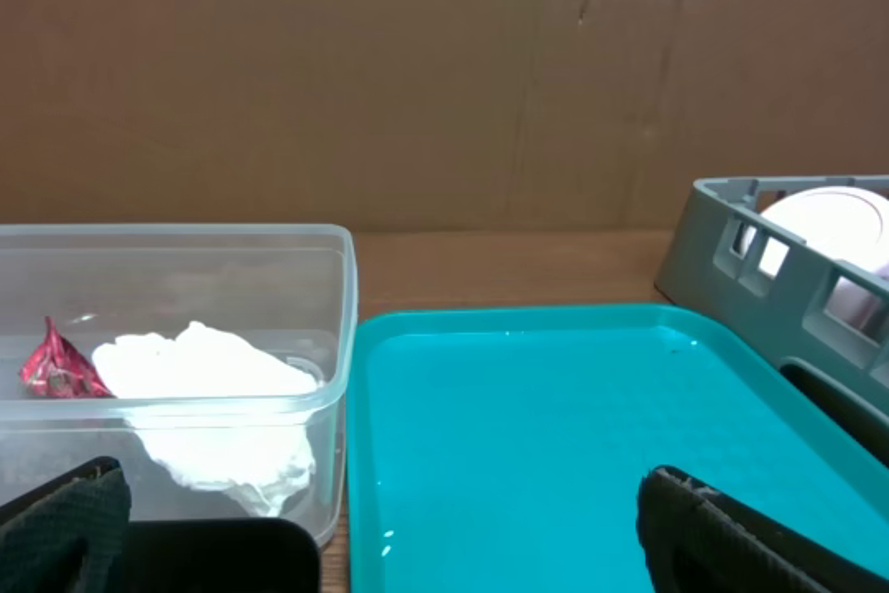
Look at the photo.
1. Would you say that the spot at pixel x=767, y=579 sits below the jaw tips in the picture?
Yes.
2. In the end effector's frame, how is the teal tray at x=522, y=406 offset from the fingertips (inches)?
right 3.6, then down 6.0, then forward 8.8
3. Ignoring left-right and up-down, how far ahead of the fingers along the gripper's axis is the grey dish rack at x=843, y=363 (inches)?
8.3
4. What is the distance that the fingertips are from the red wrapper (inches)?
11.4
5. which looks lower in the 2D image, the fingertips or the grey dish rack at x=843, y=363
The fingertips.
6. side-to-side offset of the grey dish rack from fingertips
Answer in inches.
right 11.3
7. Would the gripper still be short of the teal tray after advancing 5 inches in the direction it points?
Yes.
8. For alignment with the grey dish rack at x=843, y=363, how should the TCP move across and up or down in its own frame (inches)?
right 11.3, then down 4.4
